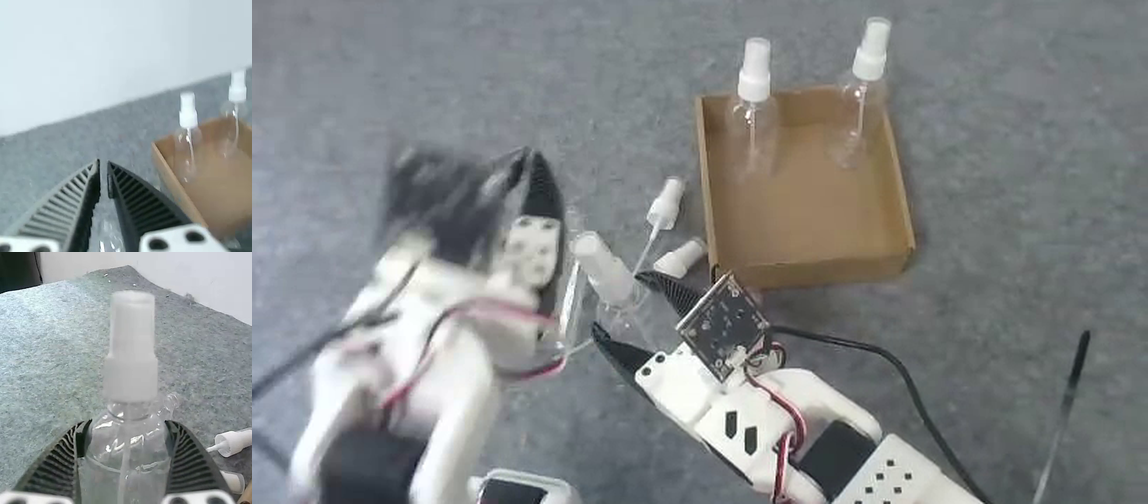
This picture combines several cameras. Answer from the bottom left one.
Say the depth of the spot at pixel (148,277).
27.1 in
Roughly how far is the spot at pixel (148,277) from the spot at pixel (131,304) in the actual scene?
25.3 in
i need the depth for the spot at pixel (52,489)
3.3 in
